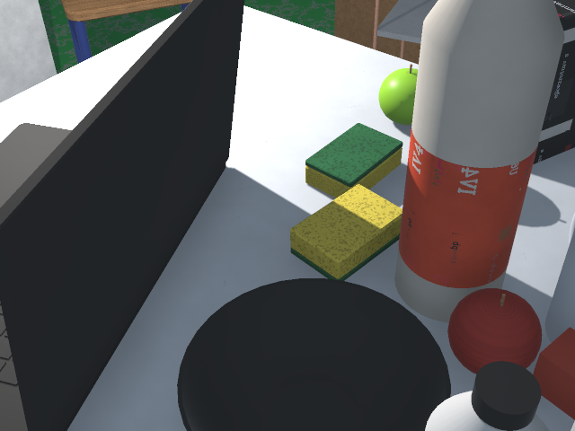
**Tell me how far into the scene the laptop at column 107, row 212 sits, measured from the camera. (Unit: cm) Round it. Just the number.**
46

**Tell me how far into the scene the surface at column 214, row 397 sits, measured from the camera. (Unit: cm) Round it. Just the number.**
51

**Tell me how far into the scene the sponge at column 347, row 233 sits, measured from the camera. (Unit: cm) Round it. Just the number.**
62

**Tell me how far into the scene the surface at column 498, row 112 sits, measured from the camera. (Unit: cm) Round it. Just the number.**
45

